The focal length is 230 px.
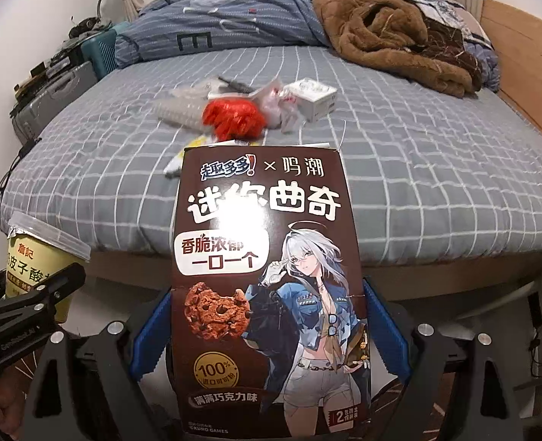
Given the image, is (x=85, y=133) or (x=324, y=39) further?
(x=324, y=39)

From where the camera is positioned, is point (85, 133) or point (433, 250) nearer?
point (433, 250)

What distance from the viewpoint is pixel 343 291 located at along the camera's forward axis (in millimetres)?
97

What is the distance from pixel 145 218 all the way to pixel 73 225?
0.536 ft

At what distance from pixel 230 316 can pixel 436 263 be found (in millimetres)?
294

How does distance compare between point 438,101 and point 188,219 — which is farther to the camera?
point 438,101

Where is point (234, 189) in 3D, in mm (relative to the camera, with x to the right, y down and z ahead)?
(-18, -15, 112)

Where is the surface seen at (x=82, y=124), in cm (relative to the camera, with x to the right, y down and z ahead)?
(-49.1, -24.6, 42.4)

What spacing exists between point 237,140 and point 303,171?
0.195 m

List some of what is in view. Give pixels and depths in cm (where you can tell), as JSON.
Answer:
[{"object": "small white box", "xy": [313, 96], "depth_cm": 32.5}, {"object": "cup", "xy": [36, 260]}, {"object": "blue duvet", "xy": [222, 20], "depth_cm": 66.3}, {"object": "brown blanket", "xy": [389, 27]}, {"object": "brown cookie box", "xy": [268, 275], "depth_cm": 9.8}, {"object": "wooden board", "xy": [526, 77]}]

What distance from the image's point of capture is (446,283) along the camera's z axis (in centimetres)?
35.2

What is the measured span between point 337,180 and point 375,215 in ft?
0.484

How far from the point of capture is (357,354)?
8.6cm

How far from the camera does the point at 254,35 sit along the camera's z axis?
712 mm

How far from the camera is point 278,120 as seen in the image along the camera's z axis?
0.323 meters

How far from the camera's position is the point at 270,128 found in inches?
13.00

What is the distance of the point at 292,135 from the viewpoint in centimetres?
31.4

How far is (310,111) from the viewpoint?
0.332 m
